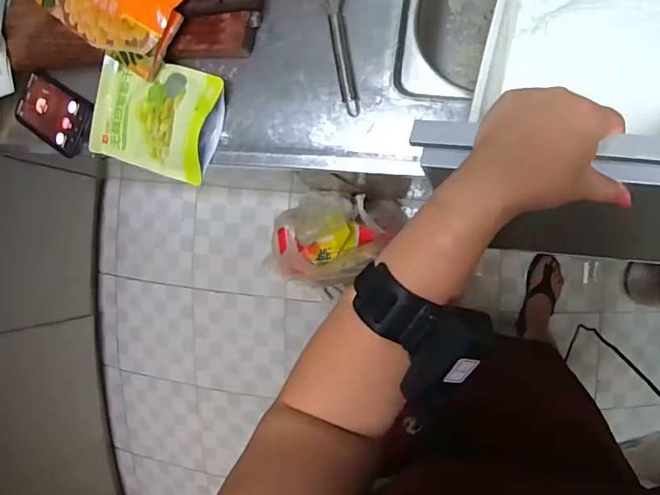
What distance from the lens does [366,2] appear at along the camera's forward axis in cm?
55.2

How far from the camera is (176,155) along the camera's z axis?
0.583 meters

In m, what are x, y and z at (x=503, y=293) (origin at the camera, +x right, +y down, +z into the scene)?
(0.461, 0.128, 1.287)

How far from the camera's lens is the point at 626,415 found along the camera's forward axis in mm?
1220

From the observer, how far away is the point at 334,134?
56.2 cm

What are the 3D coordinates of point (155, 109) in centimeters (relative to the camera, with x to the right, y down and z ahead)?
(-22.9, -15.7, 58.7)

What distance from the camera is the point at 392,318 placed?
0.308 meters

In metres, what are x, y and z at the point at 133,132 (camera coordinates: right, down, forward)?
(-0.266, -0.134, 0.608)

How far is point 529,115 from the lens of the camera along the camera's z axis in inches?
11.10

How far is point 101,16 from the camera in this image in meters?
0.543

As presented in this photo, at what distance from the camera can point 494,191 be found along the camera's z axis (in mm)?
285

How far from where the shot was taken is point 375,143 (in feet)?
1.819
